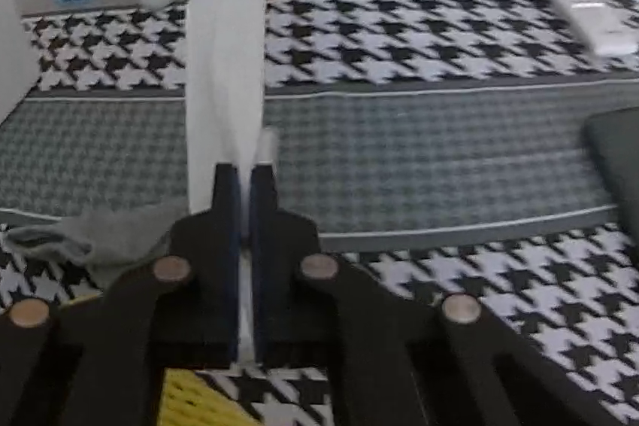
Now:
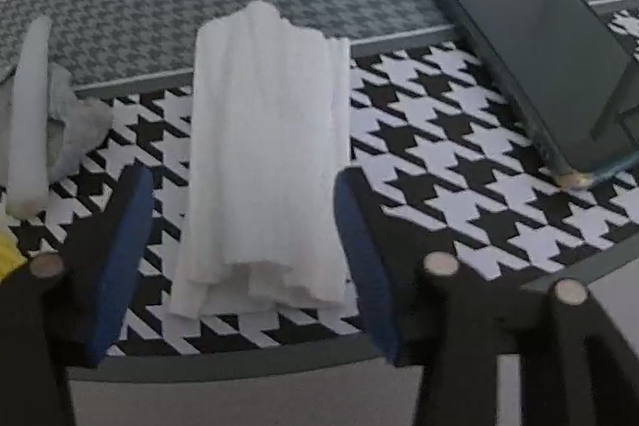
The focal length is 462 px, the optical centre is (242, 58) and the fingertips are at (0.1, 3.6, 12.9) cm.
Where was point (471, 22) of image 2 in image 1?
[636, 206]
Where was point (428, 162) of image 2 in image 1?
[590, 335]
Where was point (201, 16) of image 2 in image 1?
[405, 172]
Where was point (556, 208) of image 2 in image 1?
out of view
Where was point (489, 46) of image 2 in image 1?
out of view
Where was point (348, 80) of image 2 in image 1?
[536, 256]
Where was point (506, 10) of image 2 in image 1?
out of view
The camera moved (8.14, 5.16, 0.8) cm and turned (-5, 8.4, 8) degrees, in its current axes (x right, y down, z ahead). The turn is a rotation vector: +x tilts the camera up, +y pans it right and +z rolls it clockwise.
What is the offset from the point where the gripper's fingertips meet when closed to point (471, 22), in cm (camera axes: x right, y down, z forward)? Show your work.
Match in image 1: (636, 206)
Lens distortion: too large to triangulate
Depth: about 19.1 cm
Right of the camera: about 10.4 cm
Down from the camera: about -1.6 cm
From the fingertips = (right, down, depth) - fingertips = (10.4, -1.6, 19.1) - (0.1, 3.6, 12.9) = (10.3, -5.2, 6.2) cm
Between the fingers? no
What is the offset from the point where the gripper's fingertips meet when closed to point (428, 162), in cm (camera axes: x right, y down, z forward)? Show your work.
Match in image 1: (590, 335)
Lens distortion: too large to triangulate
Depth: about 15.6 cm
Right of the camera: about 6.8 cm
Down from the camera: about 3.8 cm
From the fingertips = (right, down, depth) - fingertips = (6.8, 3.8, 15.6) - (0.1, 3.6, 12.9) = (6.7, 0.2, 2.7) cm
Between the fingers? no
